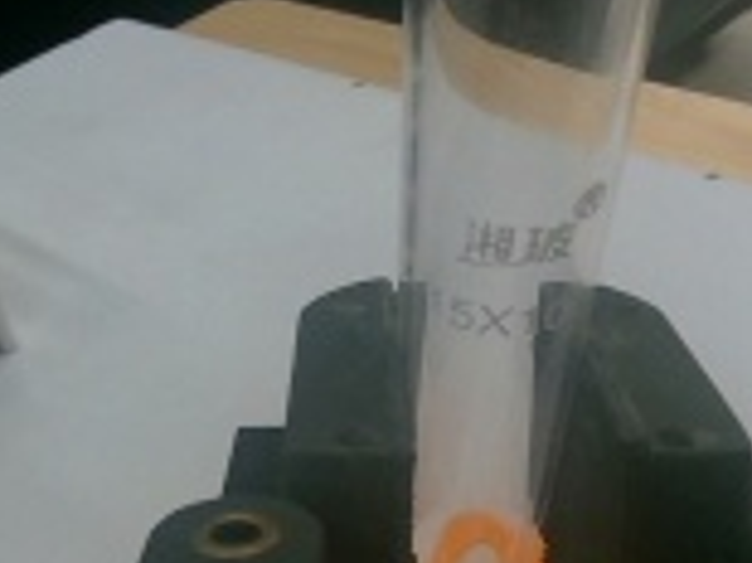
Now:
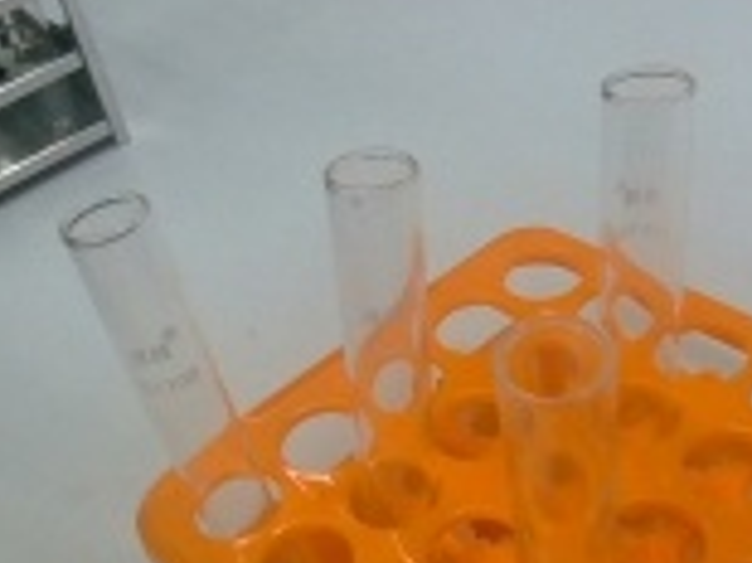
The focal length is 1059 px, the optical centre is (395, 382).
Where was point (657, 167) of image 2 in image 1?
hidden
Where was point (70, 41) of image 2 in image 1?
out of view
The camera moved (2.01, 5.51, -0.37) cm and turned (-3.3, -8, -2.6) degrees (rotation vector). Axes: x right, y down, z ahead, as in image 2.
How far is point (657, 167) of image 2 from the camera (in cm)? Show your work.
Match in image 1: hidden, so can't triangulate
Depth by eye ≈ 17.6 cm
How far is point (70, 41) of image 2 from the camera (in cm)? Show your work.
Match in image 1: out of view, so can't triangulate
Depth by eye ≈ 40.3 cm
